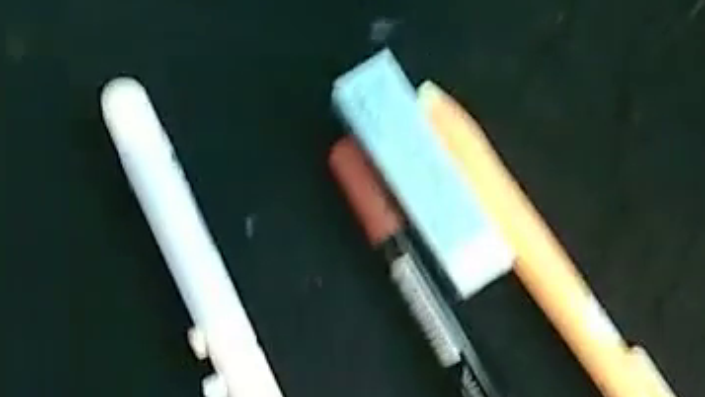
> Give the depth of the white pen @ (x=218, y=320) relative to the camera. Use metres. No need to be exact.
about 0.24 metres
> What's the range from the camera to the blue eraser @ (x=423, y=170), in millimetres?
about 237 millimetres
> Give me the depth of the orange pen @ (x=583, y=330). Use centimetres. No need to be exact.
about 25 centimetres
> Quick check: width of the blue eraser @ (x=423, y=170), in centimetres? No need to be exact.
about 2 centimetres
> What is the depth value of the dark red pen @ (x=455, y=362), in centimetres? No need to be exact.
about 25 centimetres
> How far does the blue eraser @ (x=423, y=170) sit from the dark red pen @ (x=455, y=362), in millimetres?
about 53 millimetres
